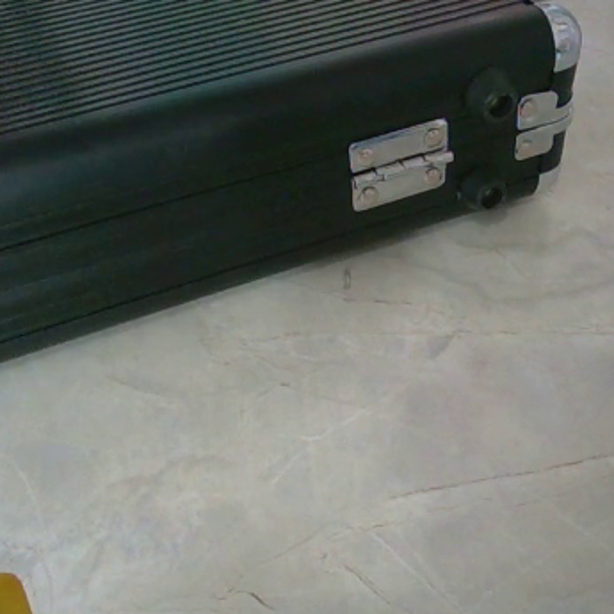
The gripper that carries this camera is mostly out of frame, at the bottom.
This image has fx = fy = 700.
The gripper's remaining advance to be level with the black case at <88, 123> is 12 cm.
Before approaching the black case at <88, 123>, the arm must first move 7 cm left and 5 cm up.
